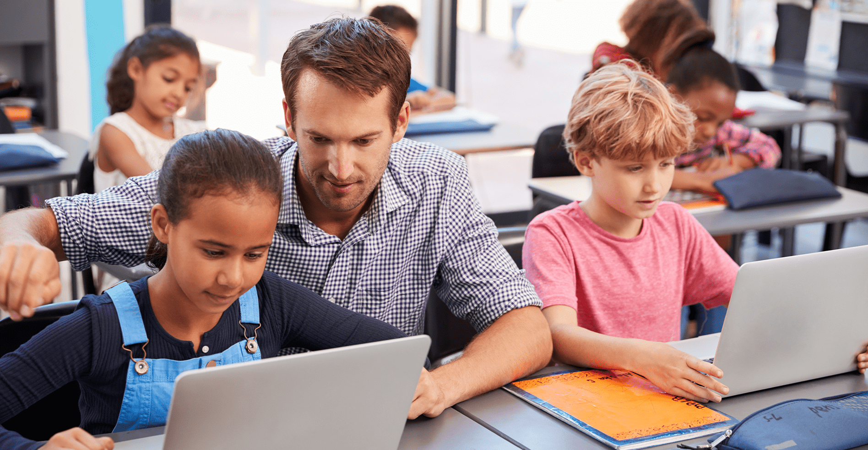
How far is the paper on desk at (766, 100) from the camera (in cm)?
380.9
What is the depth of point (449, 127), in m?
3.188
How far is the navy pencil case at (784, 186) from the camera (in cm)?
239.3
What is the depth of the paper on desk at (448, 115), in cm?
333.2
